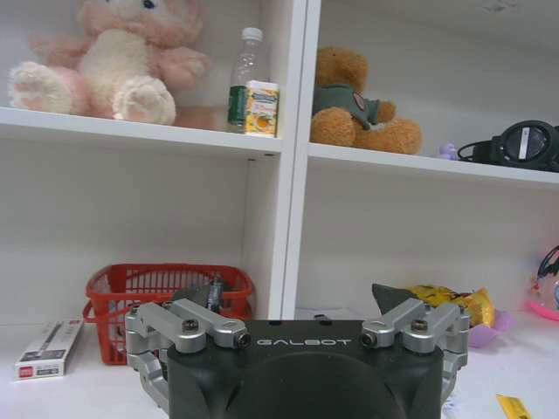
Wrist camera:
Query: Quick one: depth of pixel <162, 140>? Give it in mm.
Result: 360 mm
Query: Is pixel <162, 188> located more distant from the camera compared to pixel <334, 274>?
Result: No
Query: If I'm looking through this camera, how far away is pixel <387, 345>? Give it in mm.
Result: 105 mm
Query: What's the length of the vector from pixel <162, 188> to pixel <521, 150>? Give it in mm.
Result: 650 mm
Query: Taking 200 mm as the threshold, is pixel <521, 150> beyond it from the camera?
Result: Yes
